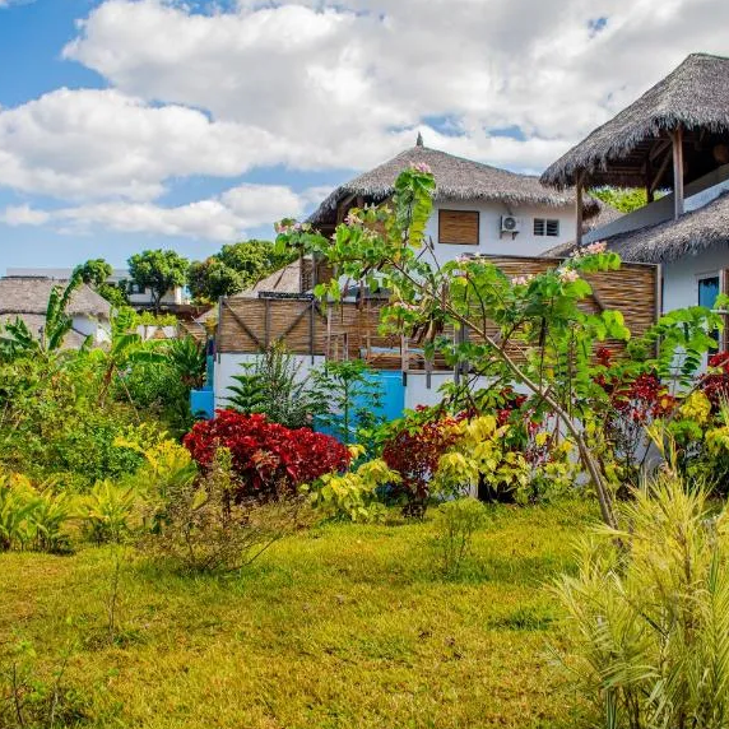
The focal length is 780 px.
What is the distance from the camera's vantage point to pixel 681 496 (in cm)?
253

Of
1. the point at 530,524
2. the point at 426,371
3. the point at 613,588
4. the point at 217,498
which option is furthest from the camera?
the point at 426,371

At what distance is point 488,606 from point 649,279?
6046 millimetres

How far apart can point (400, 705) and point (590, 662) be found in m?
1.09

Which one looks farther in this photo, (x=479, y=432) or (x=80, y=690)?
(x=479, y=432)

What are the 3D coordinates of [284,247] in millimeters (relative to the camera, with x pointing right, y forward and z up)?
(-477, 4675, 698)

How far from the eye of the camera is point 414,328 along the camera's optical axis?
5278 millimetres

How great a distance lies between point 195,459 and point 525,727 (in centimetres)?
467

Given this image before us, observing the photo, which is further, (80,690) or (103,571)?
(103,571)

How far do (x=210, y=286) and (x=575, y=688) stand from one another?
161 feet

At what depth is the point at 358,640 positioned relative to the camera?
162 inches

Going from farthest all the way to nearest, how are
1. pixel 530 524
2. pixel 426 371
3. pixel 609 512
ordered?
1. pixel 426 371
2. pixel 530 524
3. pixel 609 512

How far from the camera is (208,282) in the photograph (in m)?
50.9

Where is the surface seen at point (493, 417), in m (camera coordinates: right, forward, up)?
(1.12, 6.77, -0.46)

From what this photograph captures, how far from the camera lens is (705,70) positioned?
15.5 metres

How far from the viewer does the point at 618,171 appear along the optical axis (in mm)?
17841

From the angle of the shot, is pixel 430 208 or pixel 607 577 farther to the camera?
pixel 430 208

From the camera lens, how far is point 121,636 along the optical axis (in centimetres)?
428

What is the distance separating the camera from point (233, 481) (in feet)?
22.9

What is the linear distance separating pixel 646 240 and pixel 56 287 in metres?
10.2

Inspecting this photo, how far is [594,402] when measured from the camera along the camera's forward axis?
22.8 ft

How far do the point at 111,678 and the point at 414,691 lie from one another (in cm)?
145

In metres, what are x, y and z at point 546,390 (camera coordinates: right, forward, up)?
(1.15, 4.94, -0.17)
